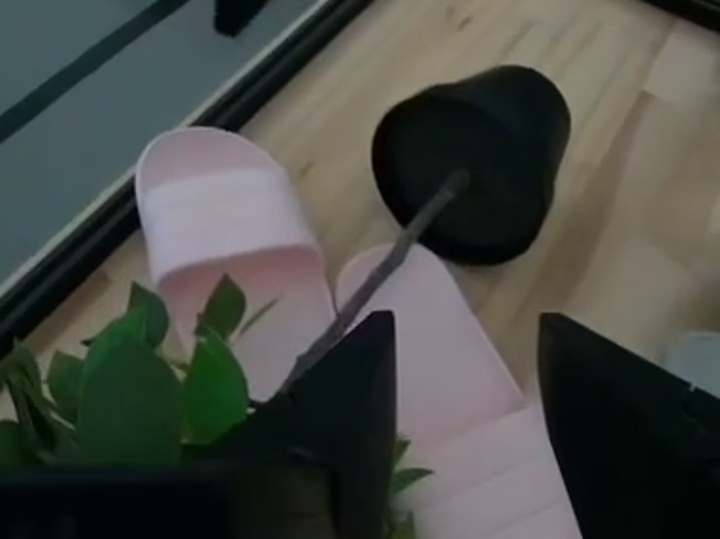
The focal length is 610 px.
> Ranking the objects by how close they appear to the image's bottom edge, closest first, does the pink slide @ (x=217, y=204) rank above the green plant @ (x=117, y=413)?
no
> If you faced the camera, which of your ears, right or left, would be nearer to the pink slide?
right
